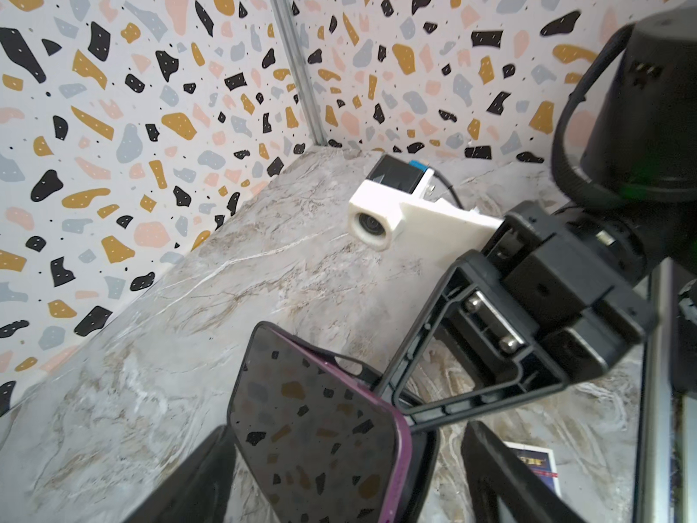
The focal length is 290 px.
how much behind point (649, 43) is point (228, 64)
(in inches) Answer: 19.9
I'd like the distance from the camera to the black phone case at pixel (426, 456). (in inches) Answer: 4.9
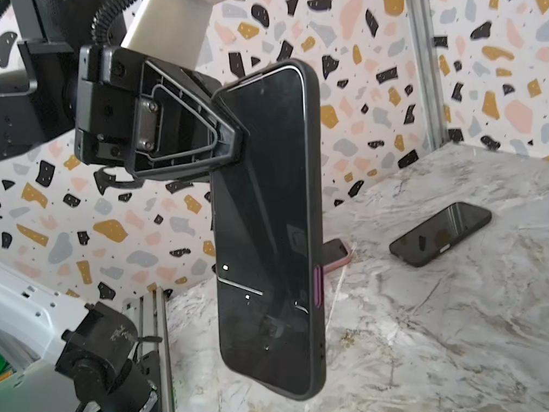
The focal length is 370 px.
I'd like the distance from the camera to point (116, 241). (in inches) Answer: 29.1
